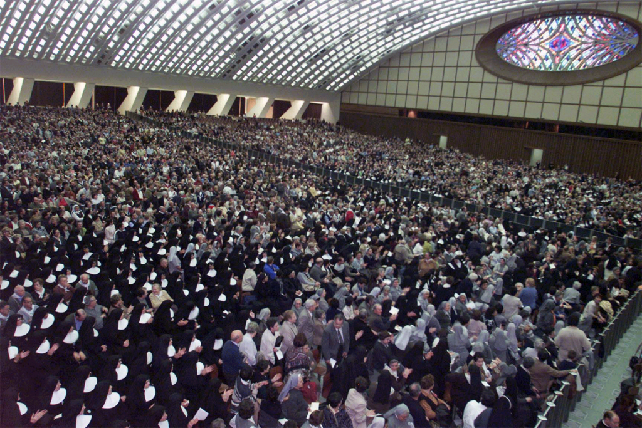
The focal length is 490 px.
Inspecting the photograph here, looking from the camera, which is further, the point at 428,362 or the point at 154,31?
the point at 154,31

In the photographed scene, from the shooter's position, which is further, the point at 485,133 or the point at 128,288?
the point at 485,133

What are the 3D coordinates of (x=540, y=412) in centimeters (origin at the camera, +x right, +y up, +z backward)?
(299, -271, -667)

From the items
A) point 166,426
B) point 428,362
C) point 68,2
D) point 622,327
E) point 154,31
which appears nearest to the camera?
point 166,426

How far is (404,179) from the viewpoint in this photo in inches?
1118

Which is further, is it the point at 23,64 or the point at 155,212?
the point at 23,64

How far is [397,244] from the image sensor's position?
522 inches

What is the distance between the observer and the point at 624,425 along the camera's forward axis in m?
6.09

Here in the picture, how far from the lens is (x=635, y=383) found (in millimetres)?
7289

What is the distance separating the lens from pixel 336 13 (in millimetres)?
36625

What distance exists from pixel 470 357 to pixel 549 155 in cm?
3498

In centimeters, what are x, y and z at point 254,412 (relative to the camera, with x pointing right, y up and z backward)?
(-76, -227, -559)

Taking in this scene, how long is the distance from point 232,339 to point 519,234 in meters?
13.8

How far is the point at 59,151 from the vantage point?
63.8 ft

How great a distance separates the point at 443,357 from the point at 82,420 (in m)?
4.50

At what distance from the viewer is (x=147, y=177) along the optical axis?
18281mm

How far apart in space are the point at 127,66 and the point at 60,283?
1490 inches

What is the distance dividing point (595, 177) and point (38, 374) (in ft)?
112

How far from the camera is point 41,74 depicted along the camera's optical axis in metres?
37.8

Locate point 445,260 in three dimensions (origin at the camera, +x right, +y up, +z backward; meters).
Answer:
(3.13, -1.18, -12.30)

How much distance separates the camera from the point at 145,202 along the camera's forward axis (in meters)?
14.3

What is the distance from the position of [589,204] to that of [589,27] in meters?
19.7

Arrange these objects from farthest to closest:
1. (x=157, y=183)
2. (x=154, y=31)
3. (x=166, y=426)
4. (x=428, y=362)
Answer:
(x=154, y=31), (x=157, y=183), (x=428, y=362), (x=166, y=426)
